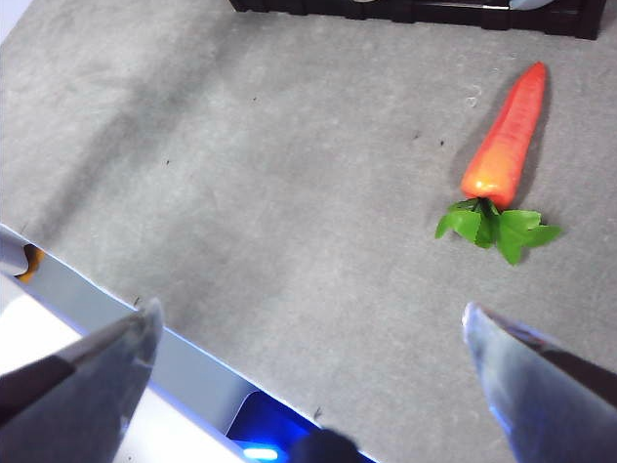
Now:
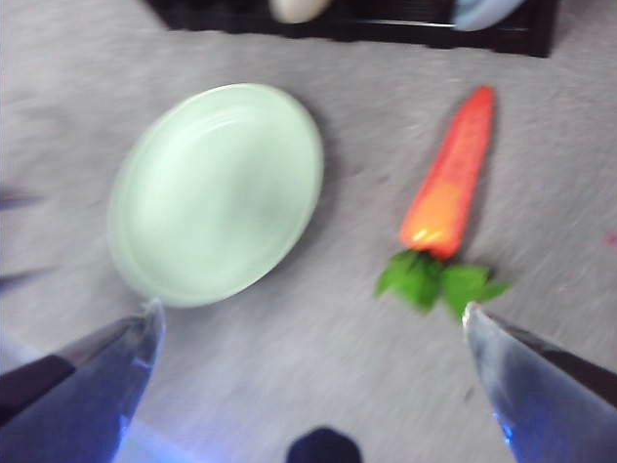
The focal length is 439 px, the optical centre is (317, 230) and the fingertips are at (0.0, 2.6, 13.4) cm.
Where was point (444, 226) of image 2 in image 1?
[501, 180]
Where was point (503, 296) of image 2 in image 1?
[552, 243]
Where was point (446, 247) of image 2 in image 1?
[503, 198]
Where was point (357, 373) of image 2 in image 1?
[415, 307]
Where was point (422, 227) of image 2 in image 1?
[481, 179]
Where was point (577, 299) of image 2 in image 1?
out of view
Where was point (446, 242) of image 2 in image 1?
[503, 194]
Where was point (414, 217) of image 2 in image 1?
[474, 171]
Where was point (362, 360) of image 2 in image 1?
[419, 297]
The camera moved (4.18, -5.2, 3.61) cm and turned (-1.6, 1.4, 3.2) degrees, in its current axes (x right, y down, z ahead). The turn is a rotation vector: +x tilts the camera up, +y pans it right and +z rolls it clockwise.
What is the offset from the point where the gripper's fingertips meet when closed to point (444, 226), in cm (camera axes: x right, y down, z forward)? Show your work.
Same point in image 1: (501, 180)
Lens distortion: small
Without the rotation = (501, 180) rotated by (1.6, -1.4, -3.2) degrees = (486, 158)
Disparity in y = 158 - 226 = -68 px
Pixels from centre = 158 - 230 = -72 px
Depth = (focal length * move down - pixels from centre * move ahead) / disparity = (439 * (-5.2) - (-72) * 3.61) / (-68) = (-2282.8 - (-259.92)) / (-68) = -2022.88 / (-68) = 29.7 cm
Right of the camera = (x - centre x) * depth / focal length = (444 - 317) * 29.7 / 439 = 8.6 cm
Down from the camera = (y - centre y) * depth / focal length = (226 - 230) * 29.7 / 439 = -0.3 cm
From the fingertips = (right, down, depth) - fingertips = (8.6, -0.3, 29.7) - (0.0, 2.6, 13.4) = (8.6, -2.9, 16.3) cm
Would closing now pinch that exact spot? no
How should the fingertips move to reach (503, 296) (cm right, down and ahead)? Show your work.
Same point in image 1: (552, 243)
Lens distortion: small
Without the rotation = (552, 243) rotated by (1.6, -1.4, -3.2) degrees = (538, 218)
Disparity in y = 218 - 296 = -78 px
Pixels from centre = 218 - 230 = -12 px
Depth = (focal length * move down - pixels from centre * move ahead) / disparity = (439 * (-5.2) - (-12) * 3.61) / (-78) = (-2282.8 - (-43.32)) / (-78) = -2239.48 / (-78) = 28.7 cm
Right of the camera = (x - centre x) * depth / focal length = (503 - 317) * 28.7 / 439 = 12.2 cm
Down from the camera = (y - centre y) * depth / focal length = (296 - 230) * 28.7 / 439 = 4.3 cm
From the fingertips = (right, down, depth) - fingertips = (12.2, 4.3, 28.7) - (0.0, 2.6, 13.4) = (12.2, 1.7, 15.3) cm
Would closing now pinch that exact spot? no
